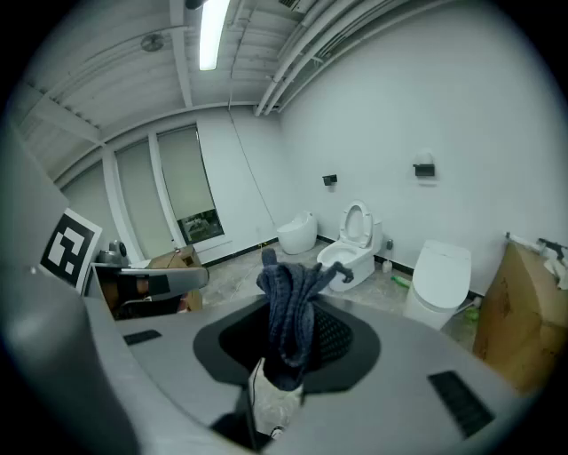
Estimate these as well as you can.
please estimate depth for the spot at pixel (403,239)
3.6 ft.
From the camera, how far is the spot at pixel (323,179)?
Estimated at 5.8 ft.
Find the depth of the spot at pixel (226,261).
7.5 ft or so.
